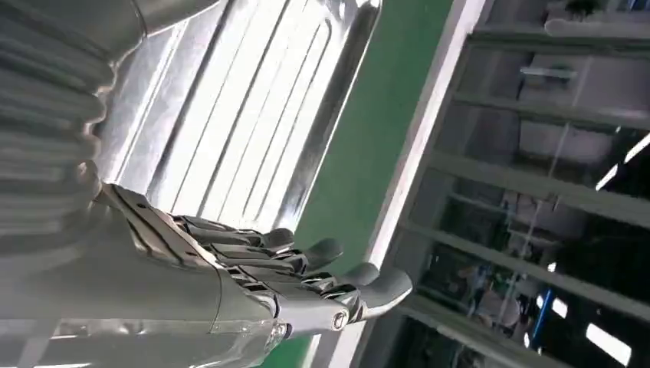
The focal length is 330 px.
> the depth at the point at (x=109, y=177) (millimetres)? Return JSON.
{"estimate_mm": 194}
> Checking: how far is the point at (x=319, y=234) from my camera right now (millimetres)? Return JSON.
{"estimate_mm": 563}
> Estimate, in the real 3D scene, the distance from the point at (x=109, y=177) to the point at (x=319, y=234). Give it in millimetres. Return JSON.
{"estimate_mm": 397}
